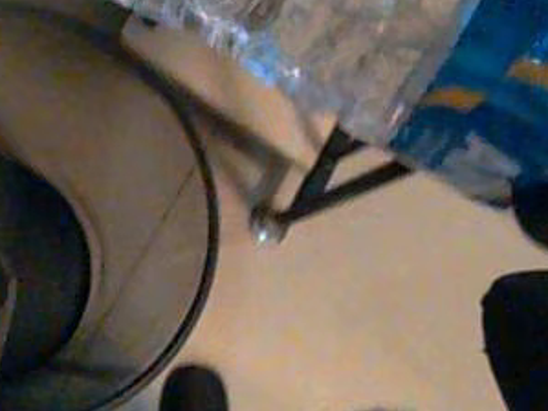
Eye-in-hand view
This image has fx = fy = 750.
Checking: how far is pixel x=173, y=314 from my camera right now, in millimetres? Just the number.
438
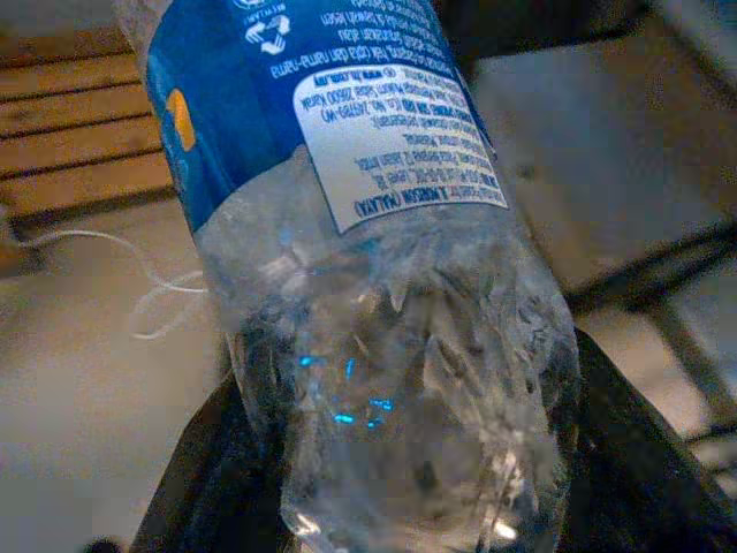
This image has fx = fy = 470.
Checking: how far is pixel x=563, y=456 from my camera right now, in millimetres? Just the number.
67
